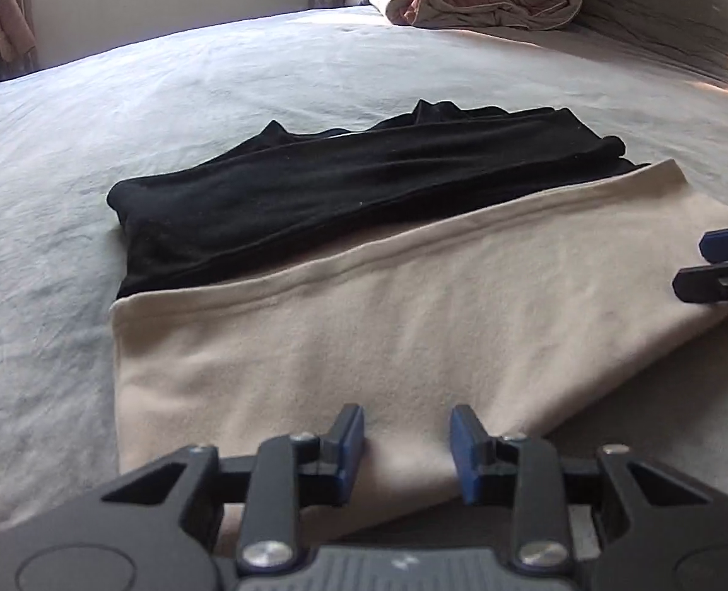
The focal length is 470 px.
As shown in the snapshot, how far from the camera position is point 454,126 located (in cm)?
37.6

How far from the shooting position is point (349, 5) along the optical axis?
192.8 cm

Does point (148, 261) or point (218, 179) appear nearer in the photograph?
point (148, 261)

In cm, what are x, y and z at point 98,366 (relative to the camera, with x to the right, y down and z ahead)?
(-13.0, 3.3, 20.3)

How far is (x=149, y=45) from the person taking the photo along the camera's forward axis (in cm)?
111.5

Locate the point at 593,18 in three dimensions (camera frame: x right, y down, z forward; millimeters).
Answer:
(581, -735, 972)

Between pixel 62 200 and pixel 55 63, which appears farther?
pixel 55 63

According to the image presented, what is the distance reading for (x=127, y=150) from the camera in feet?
1.392

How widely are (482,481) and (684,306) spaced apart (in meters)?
0.166

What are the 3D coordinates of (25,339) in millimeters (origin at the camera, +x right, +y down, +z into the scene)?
(-193, 24, 216)

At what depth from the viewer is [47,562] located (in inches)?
1.94

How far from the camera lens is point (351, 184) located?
1.006ft

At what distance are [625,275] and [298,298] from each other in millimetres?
168

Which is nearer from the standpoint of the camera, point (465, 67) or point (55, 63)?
point (465, 67)

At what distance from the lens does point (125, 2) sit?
186.2 cm

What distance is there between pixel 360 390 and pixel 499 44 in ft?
2.718

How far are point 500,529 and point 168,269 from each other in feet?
0.623

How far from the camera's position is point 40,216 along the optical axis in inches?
13.11

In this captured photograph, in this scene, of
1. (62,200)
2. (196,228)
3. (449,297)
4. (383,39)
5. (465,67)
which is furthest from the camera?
(383,39)

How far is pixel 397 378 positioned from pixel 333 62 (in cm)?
61.2

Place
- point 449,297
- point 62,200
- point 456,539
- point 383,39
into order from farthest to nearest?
point 383,39, point 62,200, point 449,297, point 456,539

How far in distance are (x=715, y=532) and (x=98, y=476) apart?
0.194m

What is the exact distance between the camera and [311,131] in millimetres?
419
